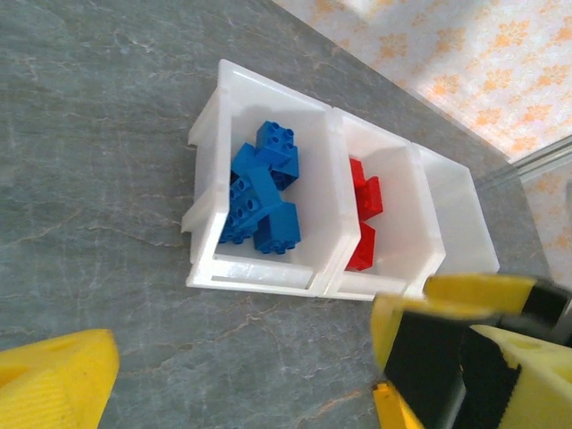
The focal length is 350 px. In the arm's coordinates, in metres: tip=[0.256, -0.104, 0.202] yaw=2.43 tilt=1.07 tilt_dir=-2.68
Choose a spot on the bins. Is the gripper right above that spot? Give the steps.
Bins: pixel (268, 273)
Spot straight below the gripper: (123, 378)
Offset right in the picture ≈ 0.085 m
Offset up in the picture ≈ 0.077 m
Picture right, in the arm's axes = (cos(yaw), sin(yaw)) = (cos(2.43), sin(2.43)) = (-0.757, 0.653)
Picture up, in the arm's axes = (-sin(yaw), cos(yaw)) = (-0.653, -0.757)
Move = offset right × picture right + offset up × picture up = 0.085 × (-0.757, 0.653) + 0.077 × (-0.653, -0.757) = (-0.115, -0.003) m
Goal = tip + move = (0.256, -0.104) + (-0.115, -0.003) = (0.141, -0.107) m
Distance to move = √((-0.115)² + (-0.003)²) = 0.115 m
Lined up (within 0.02 m)? 0.115 ≥ 0.02, so no
